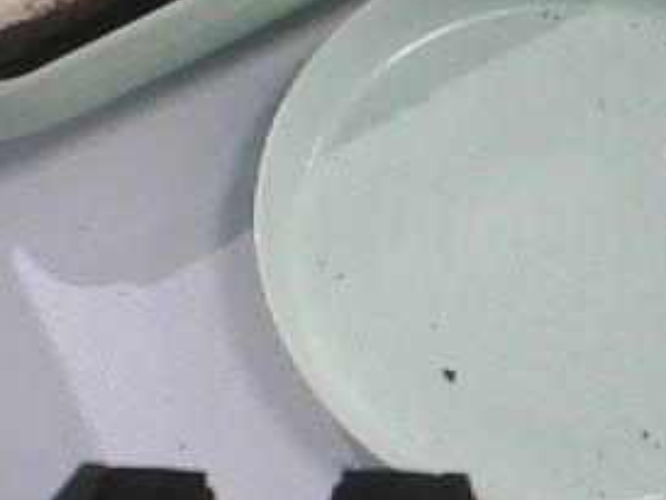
Can you tell how far the surface at column 47, row 208 is from the camera?
It's about 37.5 centimeters away.
Verify: the surface at column 401, row 57 has smaller depth from the camera than the surface at column 601, row 493.
No
What distance separates the surface at column 164, row 189 from the surface at column 562, row 186?
Around 12.3 centimeters, point to point.
Depth of the surface at column 342, row 452 from the viewer?
About 34.0 centimeters from the camera.
Compute the depth of the surface at column 303, row 389 in camera coordinates.
It's 34.8 centimeters away.
Where along the depth axis is the surface at column 562, row 186, counting from the camera?
That's 36.4 centimeters.
